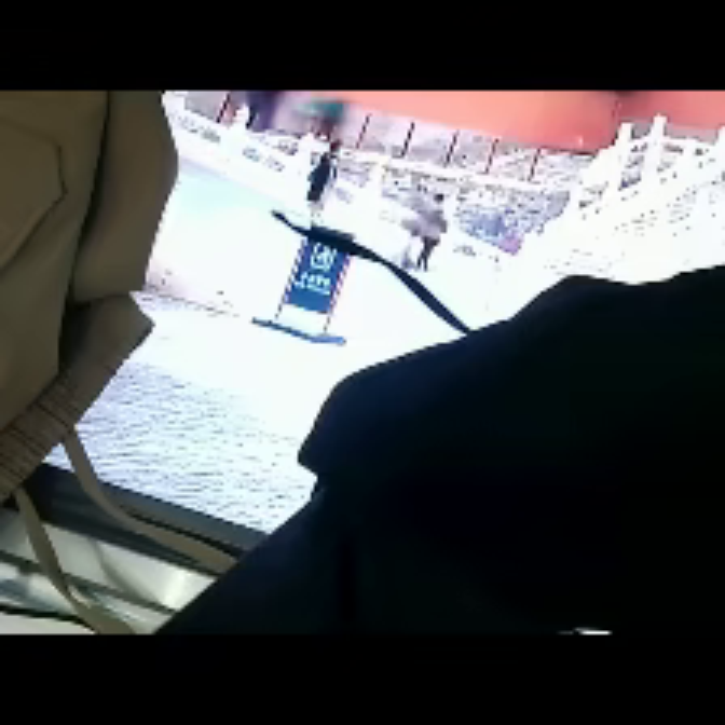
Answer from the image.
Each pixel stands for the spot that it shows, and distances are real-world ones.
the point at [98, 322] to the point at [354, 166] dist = 7 inches
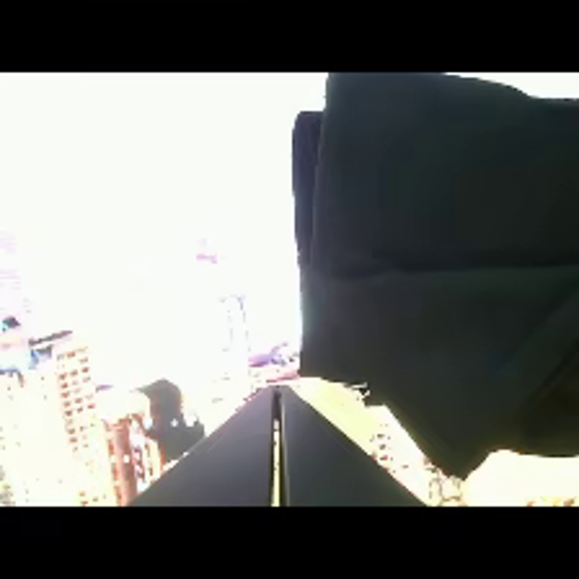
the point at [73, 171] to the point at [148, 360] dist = 6 inches
